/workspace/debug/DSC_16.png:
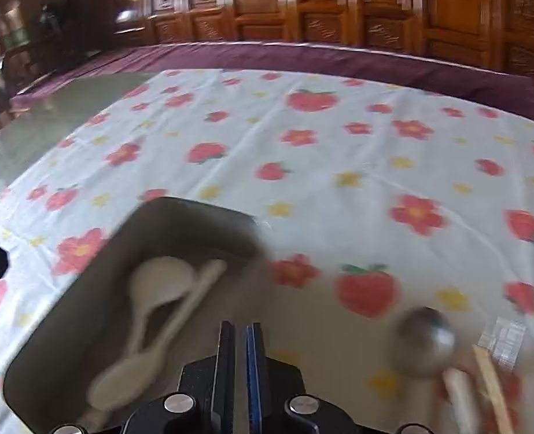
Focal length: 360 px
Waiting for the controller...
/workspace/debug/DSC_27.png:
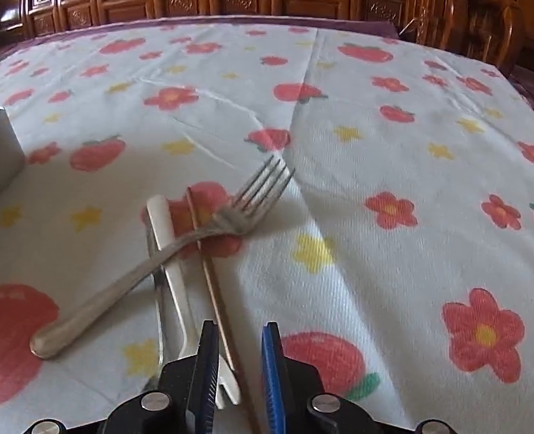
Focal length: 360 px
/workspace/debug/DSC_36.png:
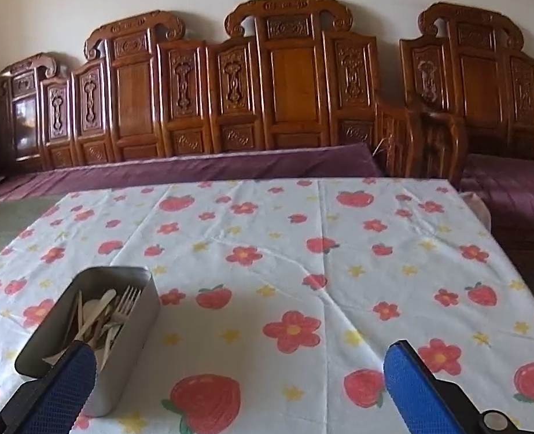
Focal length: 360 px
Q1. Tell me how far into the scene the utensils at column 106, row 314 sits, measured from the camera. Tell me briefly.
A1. Estimated at 17.1 inches.

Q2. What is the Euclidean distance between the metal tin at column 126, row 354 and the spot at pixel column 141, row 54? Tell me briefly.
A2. Roughly 57.3 inches in a straight line.

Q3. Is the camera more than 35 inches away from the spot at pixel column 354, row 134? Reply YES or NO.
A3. YES

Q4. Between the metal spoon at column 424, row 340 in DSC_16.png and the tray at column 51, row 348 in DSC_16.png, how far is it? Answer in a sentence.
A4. They're about 11.0 inches apart.

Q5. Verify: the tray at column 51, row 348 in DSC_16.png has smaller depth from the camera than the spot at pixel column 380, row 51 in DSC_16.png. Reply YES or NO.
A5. YES

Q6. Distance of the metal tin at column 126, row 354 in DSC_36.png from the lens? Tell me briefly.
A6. Somewhere near 14.1 inches.

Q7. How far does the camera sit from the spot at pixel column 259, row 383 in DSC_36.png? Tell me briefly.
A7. 13.7 inches from the camera.

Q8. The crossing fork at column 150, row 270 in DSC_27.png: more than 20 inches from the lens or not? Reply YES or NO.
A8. NO

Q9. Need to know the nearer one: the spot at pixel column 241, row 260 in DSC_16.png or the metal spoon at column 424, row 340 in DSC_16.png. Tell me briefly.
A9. The metal spoon at column 424, row 340 in DSC_16.png.

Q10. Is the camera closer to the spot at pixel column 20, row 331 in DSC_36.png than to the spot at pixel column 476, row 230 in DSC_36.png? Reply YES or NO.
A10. YES

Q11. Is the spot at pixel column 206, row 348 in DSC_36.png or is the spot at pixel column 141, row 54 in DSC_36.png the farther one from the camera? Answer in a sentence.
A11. The more distant is the spot at pixel column 141, row 54 in DSC_36.png.

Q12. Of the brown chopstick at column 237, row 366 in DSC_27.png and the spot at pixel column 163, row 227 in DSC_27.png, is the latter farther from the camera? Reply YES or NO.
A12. YES

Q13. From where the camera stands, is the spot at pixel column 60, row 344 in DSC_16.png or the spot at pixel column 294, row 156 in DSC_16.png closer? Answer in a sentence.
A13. The spot at pixel column 60, row 344 in DSC_16.png is nearer the lens.

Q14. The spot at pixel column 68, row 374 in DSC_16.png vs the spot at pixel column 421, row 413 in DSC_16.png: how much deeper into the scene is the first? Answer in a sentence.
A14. My estimate is 1.4 inches.

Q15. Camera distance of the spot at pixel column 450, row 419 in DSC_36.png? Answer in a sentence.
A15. That's 2.7 inches.

